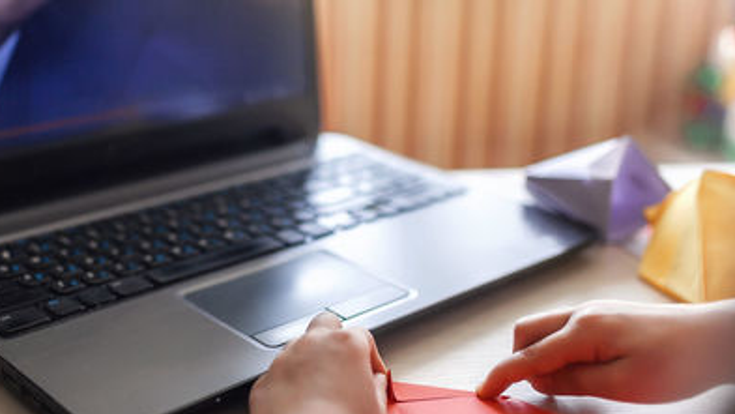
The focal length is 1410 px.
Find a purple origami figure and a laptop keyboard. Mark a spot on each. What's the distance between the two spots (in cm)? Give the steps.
Purple origami figure: pixel (599, 186), depth ≈ 83.7 cm
Laptop keyboard: pixel (171, 242), depth ≈ 78.9 cm
Difference in the image plane ≈ 25.1 cm
Depth difference = 83.7 − 78.9 = 4.8 cm
Straight-line distance = √(difference in the image plane² + depth difference²) = √(25.1² + 4.8²) = 25.6 cm
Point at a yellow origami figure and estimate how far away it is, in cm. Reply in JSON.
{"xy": [719, 238], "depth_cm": 78.8}
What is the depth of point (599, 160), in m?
0.863
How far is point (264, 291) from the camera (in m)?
0.745
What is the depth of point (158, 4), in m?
0.845
